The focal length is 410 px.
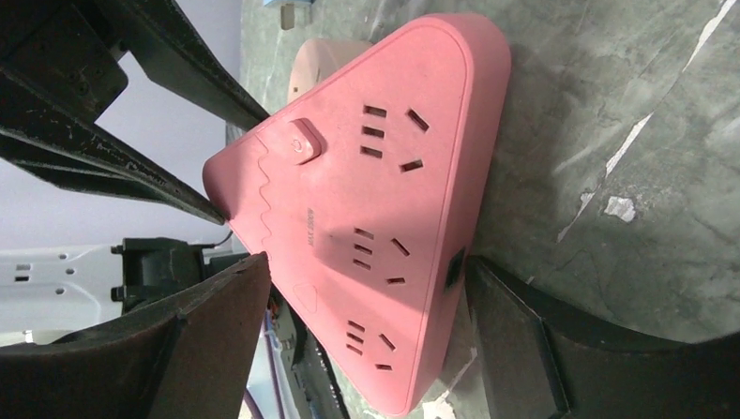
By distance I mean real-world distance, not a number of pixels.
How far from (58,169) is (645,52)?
0.21 m

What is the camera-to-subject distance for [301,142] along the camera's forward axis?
0.14 meters

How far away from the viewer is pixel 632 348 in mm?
61

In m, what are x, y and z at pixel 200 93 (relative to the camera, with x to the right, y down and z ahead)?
(-0.075, -0.051, 0.182)

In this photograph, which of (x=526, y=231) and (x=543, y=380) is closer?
(x=543, y=380)

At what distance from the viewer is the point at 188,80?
176 mm

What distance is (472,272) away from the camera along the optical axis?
0.14 metres

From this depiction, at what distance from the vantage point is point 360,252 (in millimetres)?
144

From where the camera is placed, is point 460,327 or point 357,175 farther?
point 460,327

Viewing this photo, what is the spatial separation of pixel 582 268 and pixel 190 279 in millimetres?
360

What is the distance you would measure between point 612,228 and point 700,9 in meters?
0.05

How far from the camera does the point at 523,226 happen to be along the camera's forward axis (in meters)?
0.13

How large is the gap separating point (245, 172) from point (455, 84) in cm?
9.5

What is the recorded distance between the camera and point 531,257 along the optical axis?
12.9cm

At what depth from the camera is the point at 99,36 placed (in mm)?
179

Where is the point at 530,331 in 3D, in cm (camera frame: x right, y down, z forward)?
(3.4, 2.6, 8.5)

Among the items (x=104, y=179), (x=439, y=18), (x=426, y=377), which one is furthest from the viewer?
(x=104, y=179)

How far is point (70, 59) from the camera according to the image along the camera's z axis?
16.6 centimetres

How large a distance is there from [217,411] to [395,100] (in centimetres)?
9.6

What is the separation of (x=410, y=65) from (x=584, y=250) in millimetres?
70

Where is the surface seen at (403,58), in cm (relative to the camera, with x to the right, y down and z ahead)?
(0.9, -4.1, 11.0)

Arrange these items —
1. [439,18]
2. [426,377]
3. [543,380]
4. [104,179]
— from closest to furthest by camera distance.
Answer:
[543,380] < [439,18] < [426,377] < [104,179]

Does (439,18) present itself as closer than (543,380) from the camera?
No
